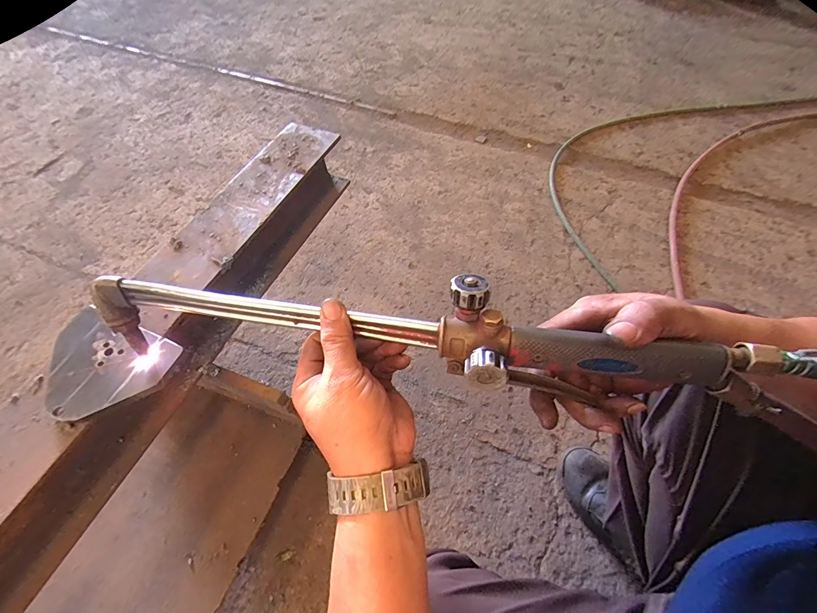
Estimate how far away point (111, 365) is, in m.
0.357
